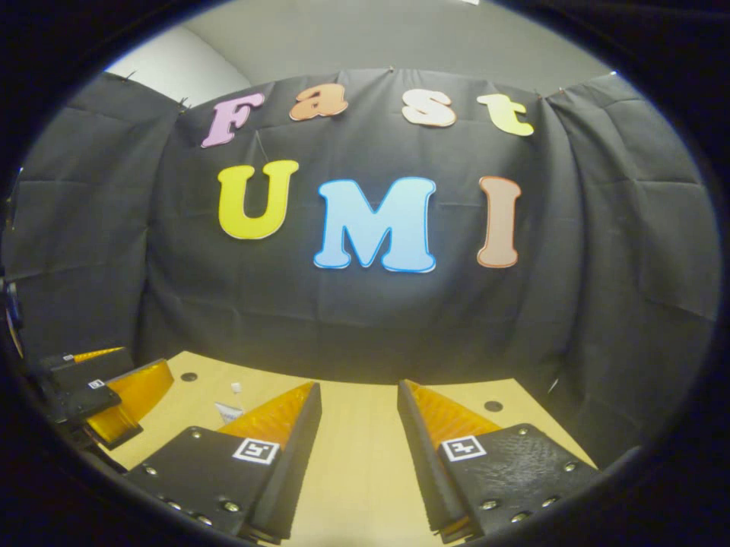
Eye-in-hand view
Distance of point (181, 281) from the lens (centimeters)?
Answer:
77.1
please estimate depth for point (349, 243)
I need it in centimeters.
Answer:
71.9
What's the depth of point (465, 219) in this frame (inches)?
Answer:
26.2
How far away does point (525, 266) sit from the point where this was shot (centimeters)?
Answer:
63.4
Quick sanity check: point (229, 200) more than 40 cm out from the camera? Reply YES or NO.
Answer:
YES
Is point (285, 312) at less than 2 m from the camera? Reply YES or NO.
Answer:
YES
